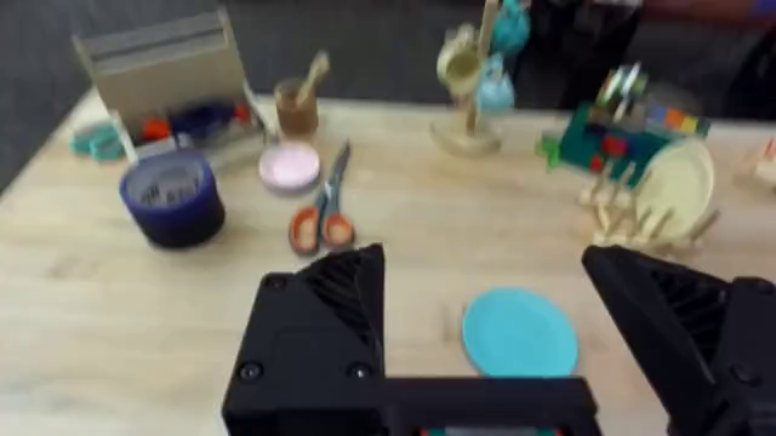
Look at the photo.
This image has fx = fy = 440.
**I'm wondering whether the pink dish is less wide than 170 millimetres. Yes or no?**
Yes

**Which lies at a shorter distance from the camera: the cyan plate at <519, 332> or the pink dish?**
The cyan plate

**how far the pink dish at <289, 166> from the cream plate at <677, 183>**
Roughly 472 millimetres

